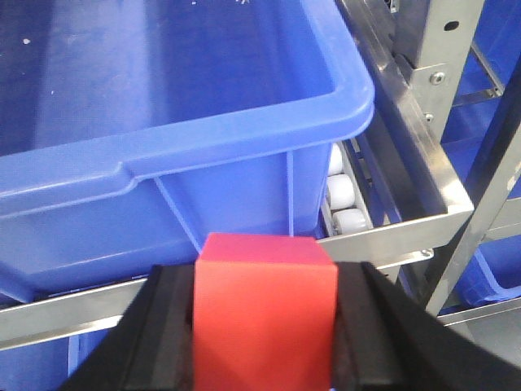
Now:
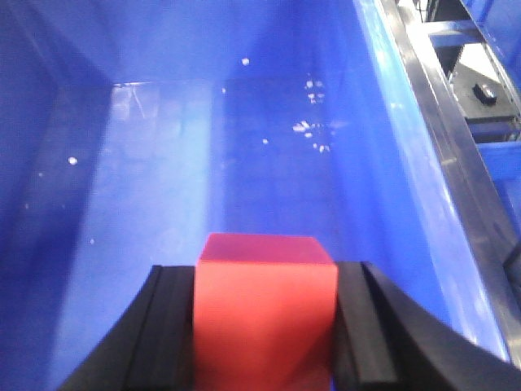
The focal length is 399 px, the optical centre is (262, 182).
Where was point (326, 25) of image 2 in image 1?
out of view
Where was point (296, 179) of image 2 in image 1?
[223, 25]
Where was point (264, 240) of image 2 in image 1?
moved
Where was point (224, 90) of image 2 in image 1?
out of view
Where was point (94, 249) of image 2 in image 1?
[55, 99]
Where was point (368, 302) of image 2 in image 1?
on the gripper
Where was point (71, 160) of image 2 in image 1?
[25, 41]
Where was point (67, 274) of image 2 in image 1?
[35, 118]
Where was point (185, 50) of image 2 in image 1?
out of view
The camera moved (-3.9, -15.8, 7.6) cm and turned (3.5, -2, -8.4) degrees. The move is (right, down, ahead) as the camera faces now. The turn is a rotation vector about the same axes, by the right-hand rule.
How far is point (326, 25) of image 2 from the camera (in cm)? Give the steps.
Match in image 1: out of view, so can't triangulate
Estimated depth ≈ 39.0 cm
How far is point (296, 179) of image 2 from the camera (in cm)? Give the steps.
Match in image 1: (223, 25)
Lens distortion: small
With the camera's turn undone = (223, 25) rotated by (-3.5, 2, 8.4) degrees = (259, 50)
Disparity in y = 50 - 179 = -129 px
Pixels from centre = 50 - 182 = -132 px
Depth = (focal length * move down - pixels from centre * move ahead) / disparity = (399 * (-15.8) - (-132) * 7.6) / (-129) = (-6304.2 - (-1003.2)) / (-129) = -5301 / (-129) = 41.1 cm
